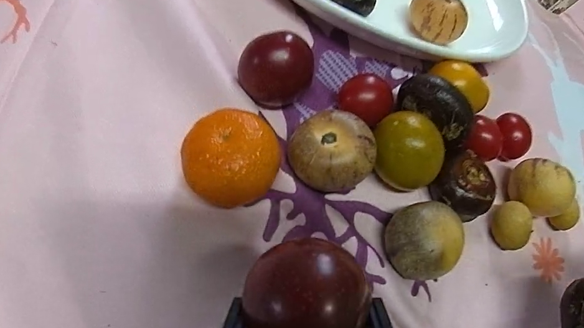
Input: If you spun the picture half a turn, which of the red cherry tomato at pixel 366,94 or the orange at pixel 231,152 would sit lower in the frame?
A) the red cherry tomato
B) the orange
Output: A) the red cherry tomato
Input: Counting the orange at pixel 231,152 and the red cherry tomato at pixel 366,94, how many lie further right in the image than the red cherry tomato at pixel 366,94: none or one?
A) one
B) none
Output: B) none
Input: If the orange at pixel 231,152 were nudged slightly leftward in the image, would it get farther sideways from the red cherry tomato at pixel 366,94?
A) yes
B) no
Output: A) yes
